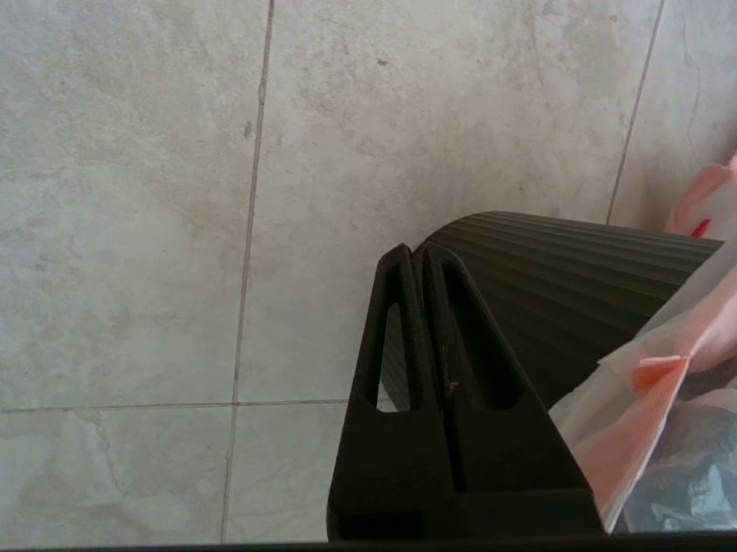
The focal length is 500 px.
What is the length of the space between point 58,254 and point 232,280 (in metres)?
0.105

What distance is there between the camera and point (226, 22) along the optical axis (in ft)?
1.005

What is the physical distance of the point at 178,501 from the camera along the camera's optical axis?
0.375 meters

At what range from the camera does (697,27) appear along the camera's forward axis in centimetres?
40.9

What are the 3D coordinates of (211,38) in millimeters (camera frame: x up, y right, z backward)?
(144, -95, -306)

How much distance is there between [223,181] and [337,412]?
0.197 metres

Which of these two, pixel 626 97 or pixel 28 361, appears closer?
pixel 28 361

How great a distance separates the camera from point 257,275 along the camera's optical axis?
1.151 feet

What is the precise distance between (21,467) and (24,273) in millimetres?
134

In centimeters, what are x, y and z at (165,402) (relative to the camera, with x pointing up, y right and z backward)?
(-8.9, -14.3, -35.4)

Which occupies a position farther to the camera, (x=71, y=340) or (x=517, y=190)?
(x=517, y=190)

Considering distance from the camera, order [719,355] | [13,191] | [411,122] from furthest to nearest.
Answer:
[411,122] > [13,191] > [719,355]

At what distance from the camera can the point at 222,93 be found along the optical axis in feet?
1.036

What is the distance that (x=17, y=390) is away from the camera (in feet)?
1.061

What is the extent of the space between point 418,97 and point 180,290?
211 millimetres

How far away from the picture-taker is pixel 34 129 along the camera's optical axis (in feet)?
0.956

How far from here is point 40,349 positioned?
32.1 centimetres

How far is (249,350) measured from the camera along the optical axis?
0.363m

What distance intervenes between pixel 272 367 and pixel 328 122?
179 mm

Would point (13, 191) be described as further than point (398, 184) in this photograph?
No

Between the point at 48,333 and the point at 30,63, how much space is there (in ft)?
0.528

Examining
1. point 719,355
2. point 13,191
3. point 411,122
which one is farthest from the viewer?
point 411,122

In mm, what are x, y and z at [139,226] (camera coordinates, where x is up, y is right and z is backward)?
(32, -146, -321)
